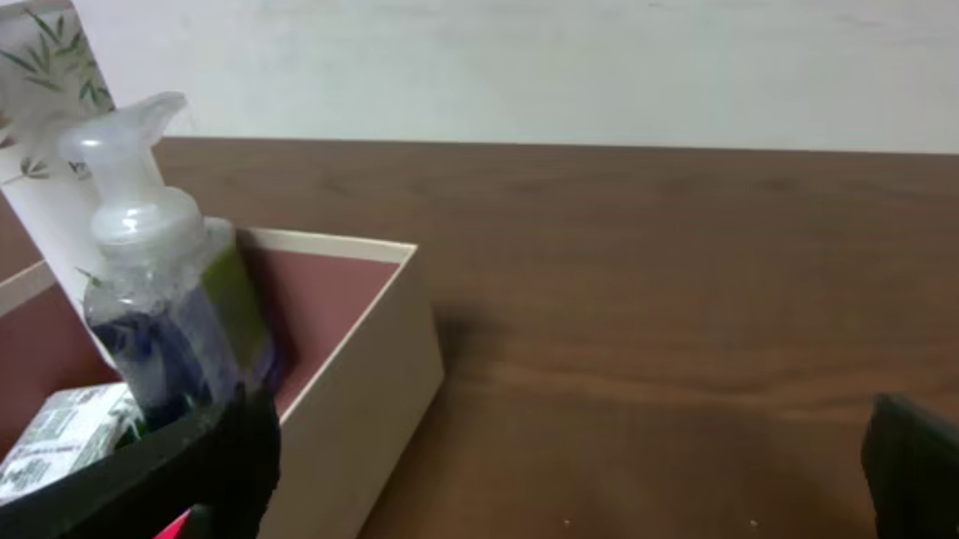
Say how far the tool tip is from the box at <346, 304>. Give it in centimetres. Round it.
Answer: 26
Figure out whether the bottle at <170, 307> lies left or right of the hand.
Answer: left
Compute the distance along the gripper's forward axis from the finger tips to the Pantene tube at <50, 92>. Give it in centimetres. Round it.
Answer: 19
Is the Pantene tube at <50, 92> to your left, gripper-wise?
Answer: yes
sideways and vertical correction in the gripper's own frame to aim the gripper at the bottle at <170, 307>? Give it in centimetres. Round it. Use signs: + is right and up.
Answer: -17, -7
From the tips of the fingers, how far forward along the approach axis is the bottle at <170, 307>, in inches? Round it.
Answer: 6
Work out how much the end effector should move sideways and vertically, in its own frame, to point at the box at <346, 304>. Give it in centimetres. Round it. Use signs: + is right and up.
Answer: -12, -10
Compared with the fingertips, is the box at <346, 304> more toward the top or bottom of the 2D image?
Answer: top
